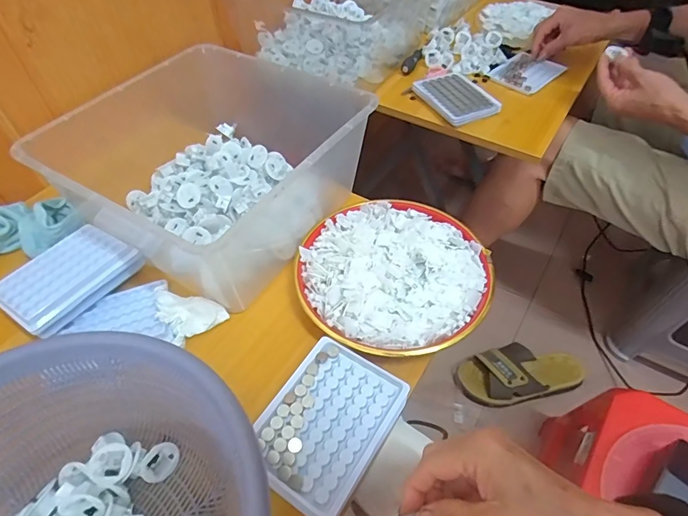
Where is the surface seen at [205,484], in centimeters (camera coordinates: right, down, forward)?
(-11.7, 19.1, 36.7)

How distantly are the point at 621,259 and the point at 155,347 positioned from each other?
44.58 inches

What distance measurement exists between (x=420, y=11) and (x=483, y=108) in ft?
0.96

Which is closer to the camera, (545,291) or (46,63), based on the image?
(46,63)

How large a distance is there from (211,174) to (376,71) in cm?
38.7

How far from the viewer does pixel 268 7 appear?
32.40 inches

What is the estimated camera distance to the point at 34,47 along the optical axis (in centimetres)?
55.2

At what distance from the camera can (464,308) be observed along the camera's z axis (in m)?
0.46

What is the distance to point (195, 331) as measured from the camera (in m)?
0.47

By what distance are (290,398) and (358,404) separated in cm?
6.0

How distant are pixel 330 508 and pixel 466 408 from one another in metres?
0.63

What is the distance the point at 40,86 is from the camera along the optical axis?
1.881ft

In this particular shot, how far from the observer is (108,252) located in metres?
0.48

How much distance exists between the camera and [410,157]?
1354 mm

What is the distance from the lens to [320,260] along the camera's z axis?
492 mm

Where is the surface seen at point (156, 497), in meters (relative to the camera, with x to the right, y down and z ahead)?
(-0.158, 0.202, 0.367)

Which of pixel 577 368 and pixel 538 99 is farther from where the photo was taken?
pixel 577 368

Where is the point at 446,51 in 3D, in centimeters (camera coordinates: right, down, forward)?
(19.1, -38.6, 81.3)

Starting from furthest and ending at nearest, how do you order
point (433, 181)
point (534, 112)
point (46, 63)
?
point (433, 181)
point (534, 112)
point (46, 63)

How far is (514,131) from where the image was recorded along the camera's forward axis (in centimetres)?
70.7

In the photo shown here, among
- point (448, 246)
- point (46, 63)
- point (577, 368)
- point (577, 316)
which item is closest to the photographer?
point (448, 246)

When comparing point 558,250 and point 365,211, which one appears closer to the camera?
point 365,211

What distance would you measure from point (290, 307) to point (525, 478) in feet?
0.96
